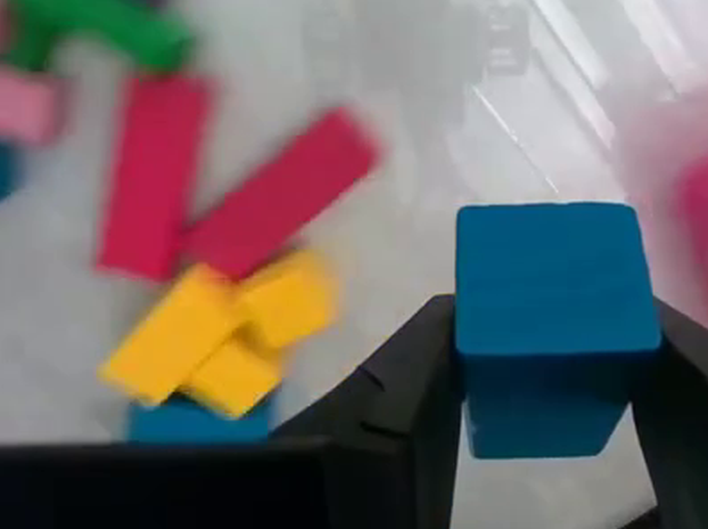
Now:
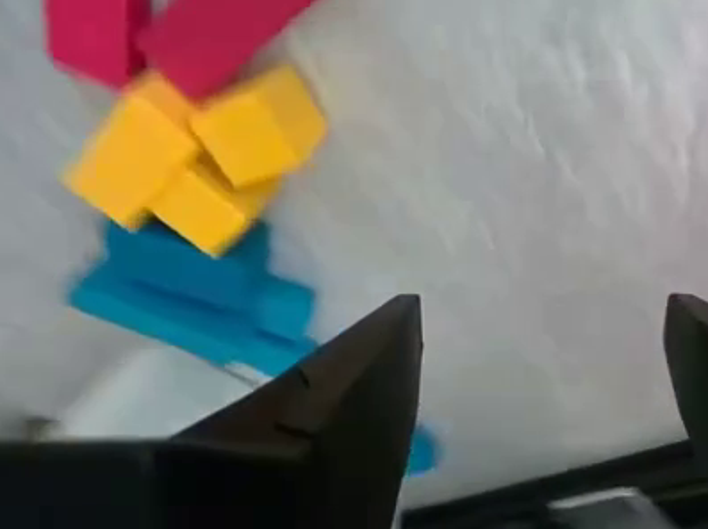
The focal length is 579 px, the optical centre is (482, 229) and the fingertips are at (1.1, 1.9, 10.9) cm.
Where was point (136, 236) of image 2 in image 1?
[156, 412]
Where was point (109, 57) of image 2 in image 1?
[155, 257]
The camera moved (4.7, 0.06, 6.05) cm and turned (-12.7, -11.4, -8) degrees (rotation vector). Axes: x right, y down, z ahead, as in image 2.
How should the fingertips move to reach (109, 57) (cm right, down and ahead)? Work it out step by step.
Same point in image 1: (155, 257)
Lens distortion: small
With the camera's turn undone = (155, 257) rotated by (12.7, 11.4, 8) degrees = (296, 95)
Disparity in x = 296 - 109 = 187 px
Pixels from centre = 296 - 482 = -186 px
Depth = (focal length × move right - pixels from centre × move ahead) / disparity = (579 × 4.7 - (-186) × 6.05) / 187 = (2721.3 - (-1125.3)) / 187 = 3846.6 / 187 = 20.6 cm
Right of the camera ≈ -13.5 cm
Down from the camera ≈ -6.2 cm
Offset = (right, down, depth) - fingertips = (-13.5, -6.2, 20.6) - (1.1, 1.9, 10.9) = (-14.6, -8.1, 9.7) cm
Between the fingers? no
